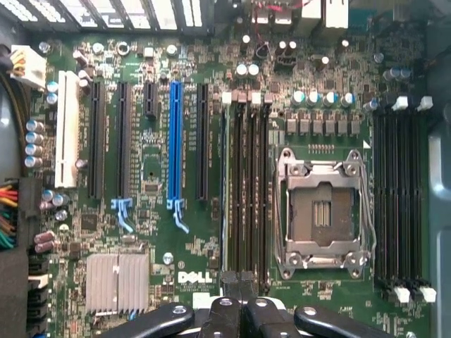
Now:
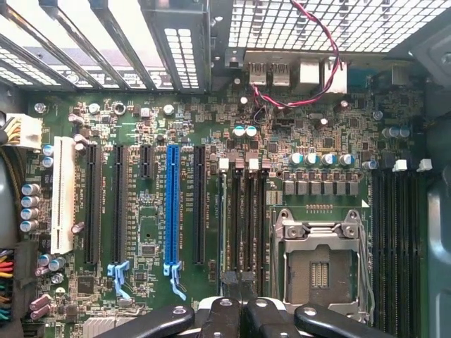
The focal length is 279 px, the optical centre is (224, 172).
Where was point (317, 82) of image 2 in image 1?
[318, 17]
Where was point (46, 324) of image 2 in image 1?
[50, 261]
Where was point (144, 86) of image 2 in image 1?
[148, 26]
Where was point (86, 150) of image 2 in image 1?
[90, 87]
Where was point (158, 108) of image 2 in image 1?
[161, 49]
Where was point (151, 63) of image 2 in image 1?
out of view
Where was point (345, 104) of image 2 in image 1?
[346, 44]
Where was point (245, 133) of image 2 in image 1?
[247, 72]
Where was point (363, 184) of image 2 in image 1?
[364, 126]
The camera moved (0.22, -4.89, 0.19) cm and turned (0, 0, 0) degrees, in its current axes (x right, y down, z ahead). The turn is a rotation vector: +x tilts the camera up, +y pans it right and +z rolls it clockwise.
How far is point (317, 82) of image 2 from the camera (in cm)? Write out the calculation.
Same point in image 1: (318, 17)
Lens distortion: small
Corrected for the turn = (318, 17) rotated by (0, 0, 0) degrees = (318, 17)
Shift in y = 17 - 82 = -65 px
Pixels from centre = 17 - 172 = -155 px
Depth = (focal length * move down - pixels from centre * move ahead) / shift = (279 * (-4.89) - (-155) * 0.19) / (-65) = (-1364.31 - (-29.45)) / (-65) = -1334.86 / (-65) = 20.5 cm
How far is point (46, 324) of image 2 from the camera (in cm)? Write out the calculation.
Same point in image 1: (50, 261)
Lens distortion: small
Corrected for the turn = (50, 261) rotated by (0, 0, 0) degrees = (50, 261)
Shift in y = 261 - 324 = -63 px
Pixels from centre = 261 - 172 = 89 px
Depth = (focal length * move down - pixels from centre * move ahead) / shift = (279 * (-4.89) - 89 * 0.19) / (-63) = (-1364.31 - 16.91) / (-63) = -1381.22 / (-63) = 21.9 cm
